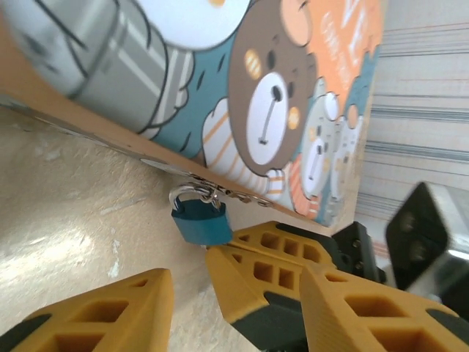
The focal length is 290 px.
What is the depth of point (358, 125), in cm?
17.5
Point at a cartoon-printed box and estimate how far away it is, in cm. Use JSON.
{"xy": [243, 94], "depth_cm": 7.4}
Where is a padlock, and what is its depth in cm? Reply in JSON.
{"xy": [201, 219], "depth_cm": 13.2}
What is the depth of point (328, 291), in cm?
7.2
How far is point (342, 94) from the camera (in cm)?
13.8
